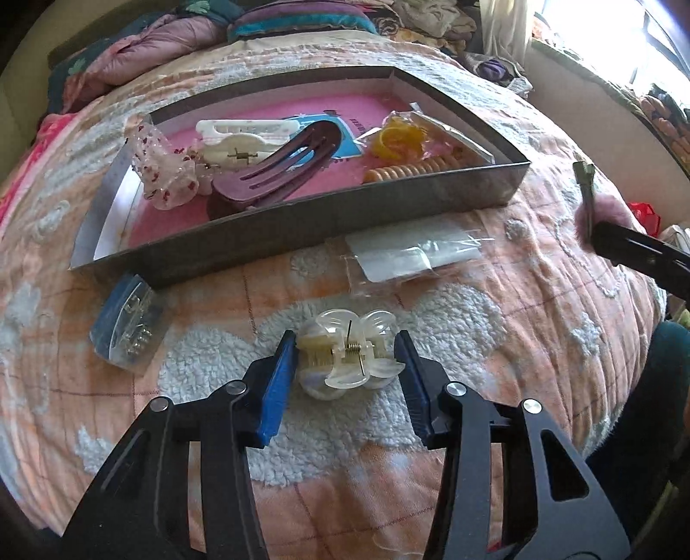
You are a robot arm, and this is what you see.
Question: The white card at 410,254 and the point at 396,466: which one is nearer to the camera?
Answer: the point at 396,466

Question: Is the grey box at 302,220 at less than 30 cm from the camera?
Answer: yes

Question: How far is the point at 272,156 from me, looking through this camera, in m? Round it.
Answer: about 0.16 m

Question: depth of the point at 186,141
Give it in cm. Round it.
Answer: about 21 cm

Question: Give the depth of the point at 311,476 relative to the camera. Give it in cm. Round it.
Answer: about 9 cm

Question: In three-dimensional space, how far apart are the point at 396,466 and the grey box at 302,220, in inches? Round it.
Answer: about 5 in

